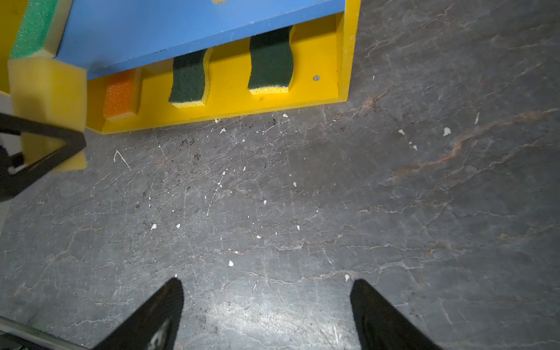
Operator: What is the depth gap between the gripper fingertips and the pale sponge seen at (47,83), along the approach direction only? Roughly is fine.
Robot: 143mm
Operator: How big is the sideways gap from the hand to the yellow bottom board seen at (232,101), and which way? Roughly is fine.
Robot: 56mm to the left
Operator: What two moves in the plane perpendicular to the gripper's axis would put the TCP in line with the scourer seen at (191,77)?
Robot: 129mm to the left and 77mm up
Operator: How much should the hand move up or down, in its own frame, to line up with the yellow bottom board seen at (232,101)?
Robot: 42mm up
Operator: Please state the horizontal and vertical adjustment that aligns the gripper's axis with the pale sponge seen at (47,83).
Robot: 206mm to the left and 77mm up
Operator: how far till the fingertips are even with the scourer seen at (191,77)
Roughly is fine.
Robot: 320mm
